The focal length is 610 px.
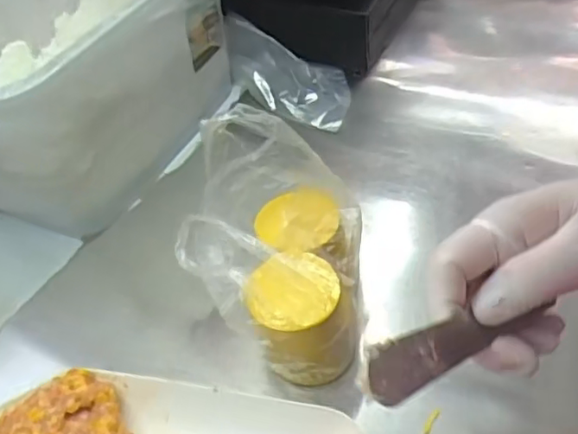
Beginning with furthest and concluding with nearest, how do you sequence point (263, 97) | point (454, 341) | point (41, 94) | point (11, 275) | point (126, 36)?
point (263, 97) > point (11, 275) > point (126, 36) > point (41, 94) > point (454, 341)

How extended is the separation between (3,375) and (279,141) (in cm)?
32.8

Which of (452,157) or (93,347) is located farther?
(452,157)

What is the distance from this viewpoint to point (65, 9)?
0.782m

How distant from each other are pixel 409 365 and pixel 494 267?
6.9 cm

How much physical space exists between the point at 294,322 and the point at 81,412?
0.175 m

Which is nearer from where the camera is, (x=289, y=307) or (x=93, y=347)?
(x=289, y=307)

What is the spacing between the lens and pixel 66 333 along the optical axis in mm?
567

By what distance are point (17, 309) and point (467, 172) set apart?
1.575 feet

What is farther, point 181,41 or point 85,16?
point 85,16

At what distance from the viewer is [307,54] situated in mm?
806

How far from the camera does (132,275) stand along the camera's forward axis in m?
0.617

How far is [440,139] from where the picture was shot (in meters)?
0.685

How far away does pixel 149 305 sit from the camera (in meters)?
0.594

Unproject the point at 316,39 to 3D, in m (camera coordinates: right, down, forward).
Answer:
(0.036, -0.229, 0.781)

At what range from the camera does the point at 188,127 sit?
2.506 ft

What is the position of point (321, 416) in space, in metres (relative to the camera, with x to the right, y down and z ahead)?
(0.024, 0.147, 0.447)

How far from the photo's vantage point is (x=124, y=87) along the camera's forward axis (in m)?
0.598

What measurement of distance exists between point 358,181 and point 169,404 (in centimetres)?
30.7

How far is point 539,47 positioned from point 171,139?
2.015 feet

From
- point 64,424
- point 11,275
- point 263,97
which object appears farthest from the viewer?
point 263,97

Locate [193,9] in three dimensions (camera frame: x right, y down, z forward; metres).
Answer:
(-0.100, -0.219, 0.641)

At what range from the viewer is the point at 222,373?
1.705ft
